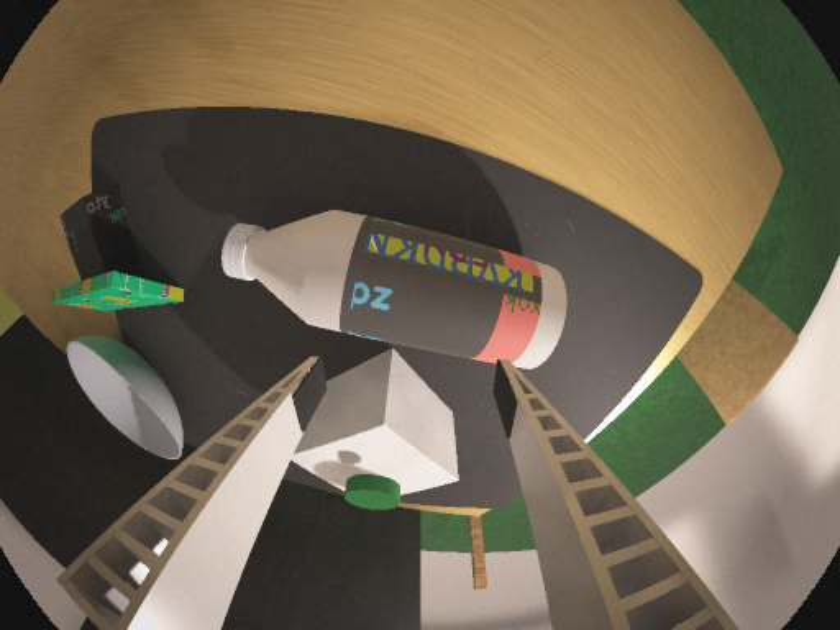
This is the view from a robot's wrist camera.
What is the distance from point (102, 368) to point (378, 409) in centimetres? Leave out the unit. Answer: 39
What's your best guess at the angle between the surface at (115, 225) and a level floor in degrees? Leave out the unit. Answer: 90
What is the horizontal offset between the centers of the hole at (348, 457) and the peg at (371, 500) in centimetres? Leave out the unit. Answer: 5
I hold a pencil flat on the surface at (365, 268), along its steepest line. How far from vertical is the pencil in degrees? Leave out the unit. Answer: 56
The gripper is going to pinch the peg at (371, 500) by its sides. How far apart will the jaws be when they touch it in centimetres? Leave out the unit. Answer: 4
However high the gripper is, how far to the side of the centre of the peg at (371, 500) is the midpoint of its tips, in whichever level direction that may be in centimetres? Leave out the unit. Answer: 15
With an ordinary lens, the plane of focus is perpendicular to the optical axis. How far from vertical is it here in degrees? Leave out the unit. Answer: 57
